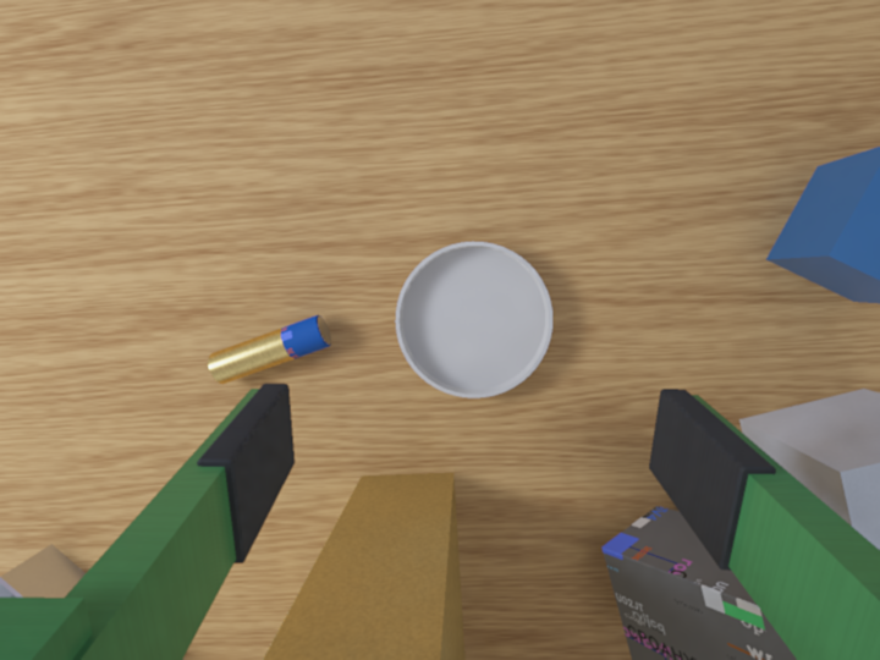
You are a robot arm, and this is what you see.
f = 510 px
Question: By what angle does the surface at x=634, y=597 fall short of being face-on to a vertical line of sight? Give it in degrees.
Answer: 55

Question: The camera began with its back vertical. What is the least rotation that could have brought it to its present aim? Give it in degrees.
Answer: 83

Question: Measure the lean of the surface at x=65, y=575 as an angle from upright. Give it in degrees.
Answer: 0

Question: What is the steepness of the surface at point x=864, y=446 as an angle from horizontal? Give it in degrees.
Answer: 90

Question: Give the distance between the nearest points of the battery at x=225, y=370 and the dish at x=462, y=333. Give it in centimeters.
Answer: 3

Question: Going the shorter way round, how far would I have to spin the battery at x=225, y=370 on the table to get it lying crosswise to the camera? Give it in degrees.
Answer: 20

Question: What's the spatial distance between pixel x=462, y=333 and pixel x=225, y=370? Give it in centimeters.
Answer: 10

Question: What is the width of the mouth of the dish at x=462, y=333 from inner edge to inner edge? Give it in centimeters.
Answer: 6

